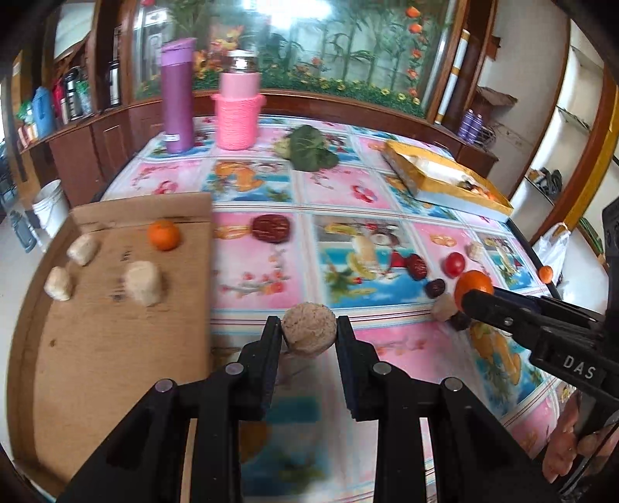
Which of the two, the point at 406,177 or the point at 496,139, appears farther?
the point at 496,139

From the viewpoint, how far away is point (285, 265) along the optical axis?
0.229m

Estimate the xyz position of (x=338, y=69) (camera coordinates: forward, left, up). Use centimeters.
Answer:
(98.6, -16.6, 104.3)

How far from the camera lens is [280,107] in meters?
1.037

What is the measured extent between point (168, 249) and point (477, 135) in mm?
1788

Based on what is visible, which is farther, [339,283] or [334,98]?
[334,98]

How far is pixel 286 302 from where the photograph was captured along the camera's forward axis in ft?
0.660

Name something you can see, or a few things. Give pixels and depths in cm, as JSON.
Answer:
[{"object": "cardboard tray", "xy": [116, 310], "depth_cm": 15.6}, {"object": "crumbly beige puck", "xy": [308, 327], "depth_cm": 10.9}]

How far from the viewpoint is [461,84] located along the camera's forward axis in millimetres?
1020

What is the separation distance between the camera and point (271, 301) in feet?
0.654

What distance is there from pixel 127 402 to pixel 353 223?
29.7 centimetres

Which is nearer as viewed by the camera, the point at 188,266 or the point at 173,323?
the point at 173,323

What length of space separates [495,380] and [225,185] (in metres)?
0.409

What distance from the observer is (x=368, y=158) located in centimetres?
44.7

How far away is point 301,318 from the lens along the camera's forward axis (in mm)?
112

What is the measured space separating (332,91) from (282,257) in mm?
1233

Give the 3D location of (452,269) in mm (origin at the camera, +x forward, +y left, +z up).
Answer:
(244, -170, -10)

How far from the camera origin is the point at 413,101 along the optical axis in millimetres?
1106
